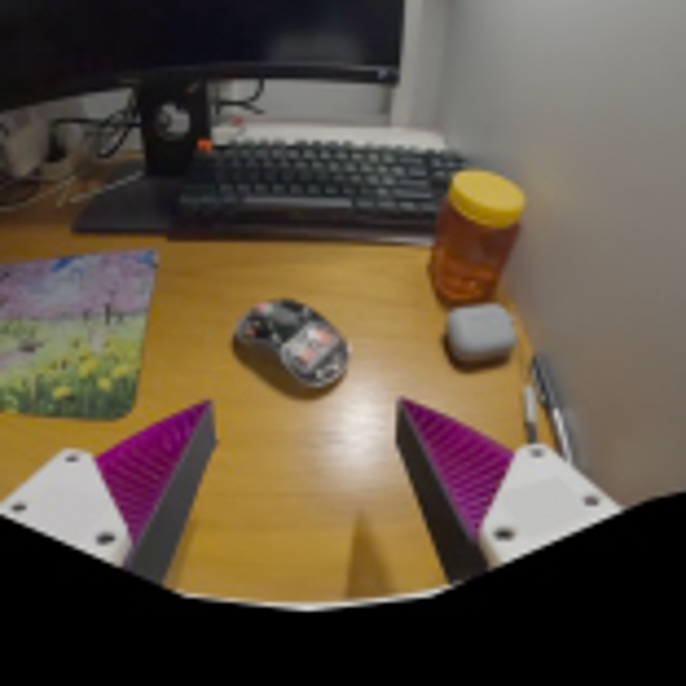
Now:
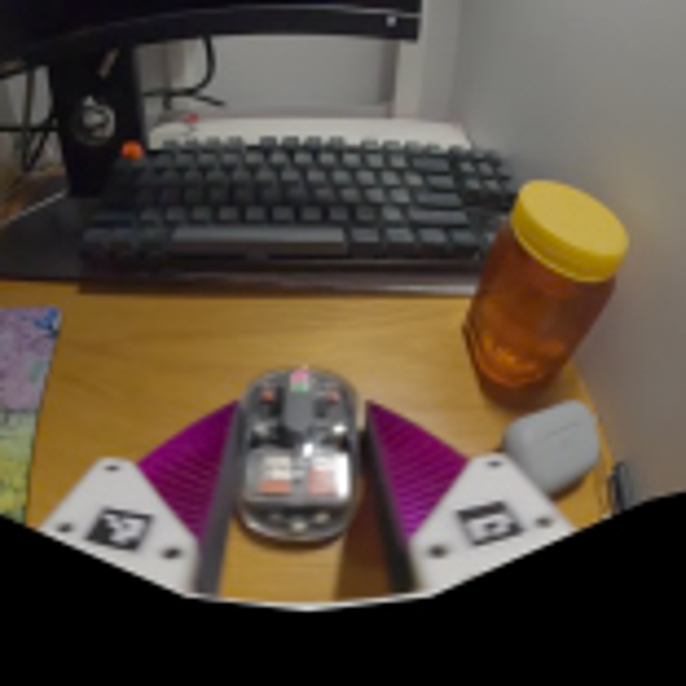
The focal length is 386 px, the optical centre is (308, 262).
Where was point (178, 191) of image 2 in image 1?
[243, 173]
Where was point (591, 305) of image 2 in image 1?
[503, 244]
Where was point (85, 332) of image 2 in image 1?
[178, 263]
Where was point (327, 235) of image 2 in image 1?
[341, 203]
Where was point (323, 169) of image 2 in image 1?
[338, 162]
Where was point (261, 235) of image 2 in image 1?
[300, 202]
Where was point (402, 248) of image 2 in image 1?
[388, 212]
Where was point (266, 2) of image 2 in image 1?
[307, 60]
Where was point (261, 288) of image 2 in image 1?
[297, 237]
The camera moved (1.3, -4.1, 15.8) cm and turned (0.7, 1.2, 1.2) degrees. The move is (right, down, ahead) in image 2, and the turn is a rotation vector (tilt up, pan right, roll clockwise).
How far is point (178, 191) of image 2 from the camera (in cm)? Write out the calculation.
Same point in image 1: (243, 173)
Lens distortion: too large to triangulate
Depth by eye ≈ 28.3 cm
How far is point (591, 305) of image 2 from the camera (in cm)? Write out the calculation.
Same point in image 1: (503, 244)
Lens distortion: too large to triangulate
Depth by eye ≈ 16.8 cm
